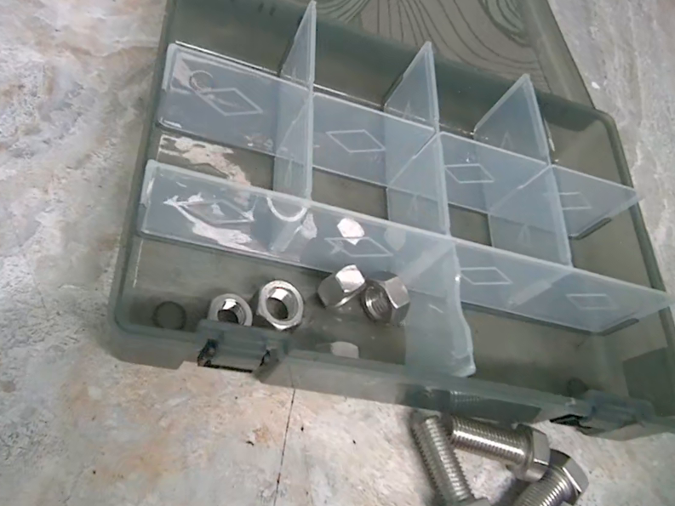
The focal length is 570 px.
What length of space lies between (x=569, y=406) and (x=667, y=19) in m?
0.500

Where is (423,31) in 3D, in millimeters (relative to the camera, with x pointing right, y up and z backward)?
(62, 157, -443)

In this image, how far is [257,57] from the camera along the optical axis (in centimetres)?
34.7

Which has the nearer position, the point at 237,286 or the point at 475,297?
the point at 237,286

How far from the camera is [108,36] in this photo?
31.9cm

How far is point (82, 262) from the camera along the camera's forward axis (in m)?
0.258

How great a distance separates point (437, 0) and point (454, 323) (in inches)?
11.75

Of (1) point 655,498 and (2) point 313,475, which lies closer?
(2) point 313,475

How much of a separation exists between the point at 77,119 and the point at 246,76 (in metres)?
0.094

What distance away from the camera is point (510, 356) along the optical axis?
341 mm

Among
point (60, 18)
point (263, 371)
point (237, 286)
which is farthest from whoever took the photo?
point (60, 18)

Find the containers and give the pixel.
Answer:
(357, 141)

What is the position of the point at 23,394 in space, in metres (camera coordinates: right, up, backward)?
(-0.131, -0.055, -0.224)

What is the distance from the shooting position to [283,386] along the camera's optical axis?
0.902 ft

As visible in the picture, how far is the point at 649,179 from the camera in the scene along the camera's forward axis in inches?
18.99

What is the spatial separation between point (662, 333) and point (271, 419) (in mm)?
223

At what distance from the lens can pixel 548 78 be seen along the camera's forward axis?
47.7 centimetres

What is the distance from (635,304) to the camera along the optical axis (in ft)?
1.106
